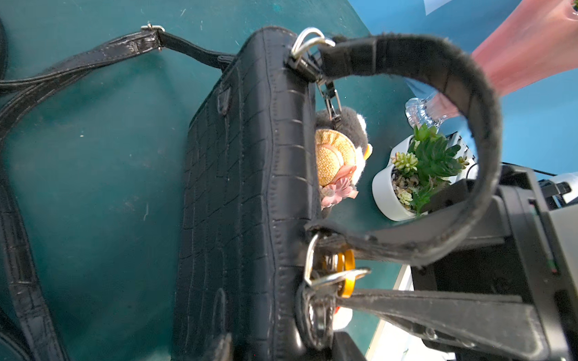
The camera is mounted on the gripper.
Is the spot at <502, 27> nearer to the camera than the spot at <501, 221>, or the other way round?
It's the spot at <501, 221>.
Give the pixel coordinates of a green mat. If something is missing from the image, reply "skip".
<101, 144>
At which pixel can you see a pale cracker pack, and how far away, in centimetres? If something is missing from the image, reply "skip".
skip
